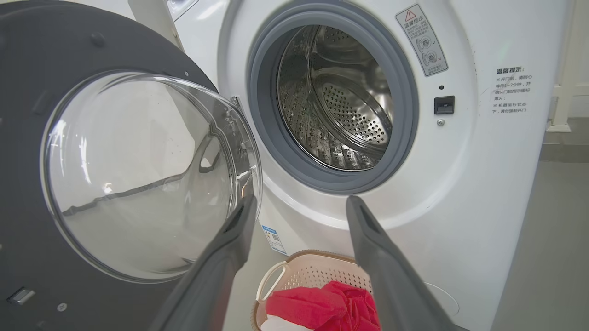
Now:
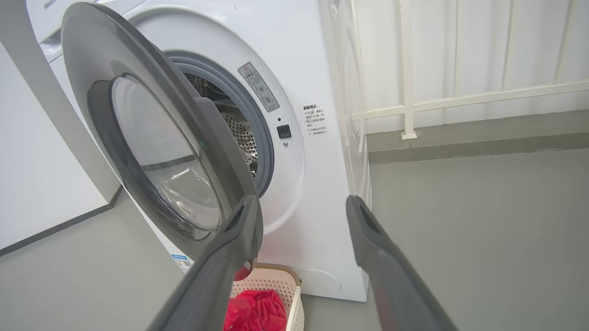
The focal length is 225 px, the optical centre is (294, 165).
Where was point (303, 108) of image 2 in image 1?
[497, 72]
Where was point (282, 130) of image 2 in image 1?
[441, 103]
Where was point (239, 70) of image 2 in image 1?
[398, 15]
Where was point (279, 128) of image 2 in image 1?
[437, 99]
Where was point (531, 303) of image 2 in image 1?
out of view
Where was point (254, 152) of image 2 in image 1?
[384, 130]
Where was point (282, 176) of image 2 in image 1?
[419, 165]
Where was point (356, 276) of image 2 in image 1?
[492, 308]
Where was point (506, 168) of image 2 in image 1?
out of view
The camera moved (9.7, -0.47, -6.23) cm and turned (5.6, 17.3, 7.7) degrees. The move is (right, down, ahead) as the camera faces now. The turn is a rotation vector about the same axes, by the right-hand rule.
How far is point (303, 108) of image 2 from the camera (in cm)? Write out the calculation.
Match in image 1: (497, 72)
Lens distortion: too large to triangulate
Depth ≈ 32.4 cm
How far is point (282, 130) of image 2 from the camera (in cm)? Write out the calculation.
Match in image 1: (441, 103)
Lens distortion: small
Without the rotation = (441, 103) rotated by (-5.6, -17.3, -7.7) degrees = (349, 120)
Shift in x = 349 - 282 = 67 px
Pixels from centre = 349 - 294 = 55 px
Depth = (focal length · move right - pixels from centre · move ahead) / shift = (225 · 9.7 - 55 · (-6.23)) / 67 = (2182.5 - (-342.65)) / 67 = 2525.15 / 67 = 37.7 cm
